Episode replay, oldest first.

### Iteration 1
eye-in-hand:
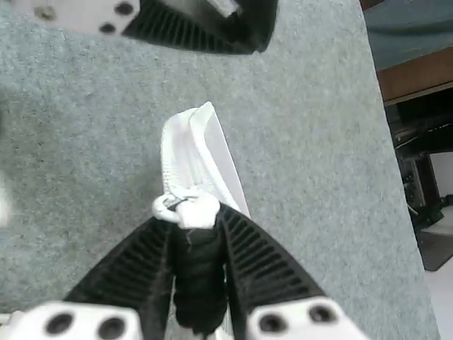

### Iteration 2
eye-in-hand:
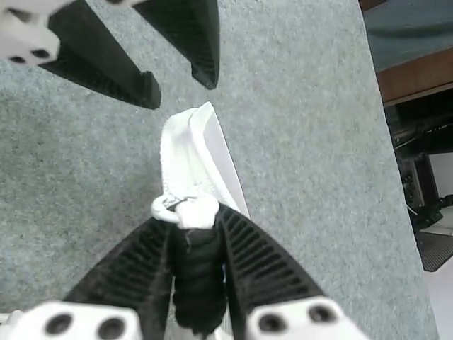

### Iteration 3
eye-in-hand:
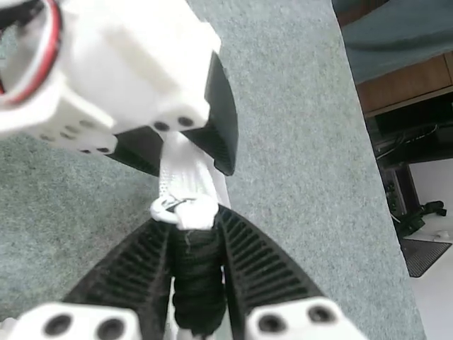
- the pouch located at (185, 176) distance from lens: 13.2 centimeters
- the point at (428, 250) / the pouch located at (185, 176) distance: 143.2 centimeters
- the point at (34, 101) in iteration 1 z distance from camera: 28.0 centimeters
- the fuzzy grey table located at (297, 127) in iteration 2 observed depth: 41.7 centimeters
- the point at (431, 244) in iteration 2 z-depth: 124.8 centimeters
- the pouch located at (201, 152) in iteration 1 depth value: 13.8 centimeters
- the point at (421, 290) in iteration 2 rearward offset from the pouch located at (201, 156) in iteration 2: 36.7 centimeters
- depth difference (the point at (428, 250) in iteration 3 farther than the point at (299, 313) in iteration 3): 118.1 centimeters
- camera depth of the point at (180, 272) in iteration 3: 10.6 centimeters
